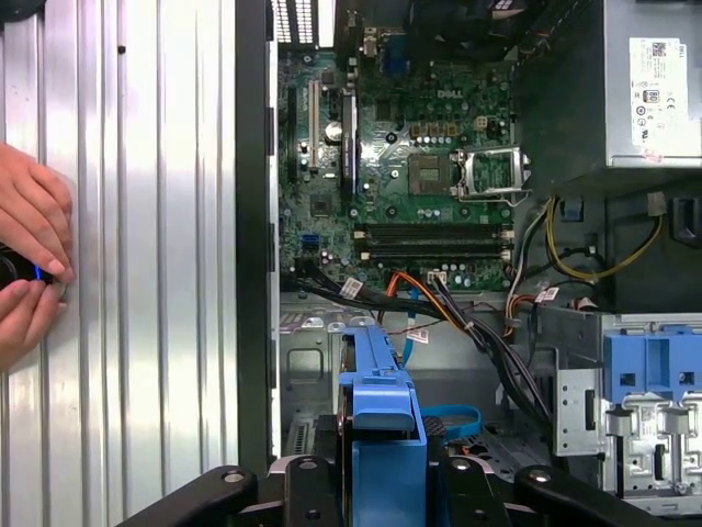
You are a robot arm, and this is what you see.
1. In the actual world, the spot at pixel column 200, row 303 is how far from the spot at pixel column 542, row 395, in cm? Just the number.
34.2
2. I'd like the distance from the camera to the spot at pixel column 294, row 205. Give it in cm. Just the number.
43.6
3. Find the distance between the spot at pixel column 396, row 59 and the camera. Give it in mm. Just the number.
427
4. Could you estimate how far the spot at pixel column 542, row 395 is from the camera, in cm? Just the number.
38.2
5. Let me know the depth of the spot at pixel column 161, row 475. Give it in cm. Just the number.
44.7
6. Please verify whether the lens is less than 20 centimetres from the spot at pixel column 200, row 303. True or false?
false
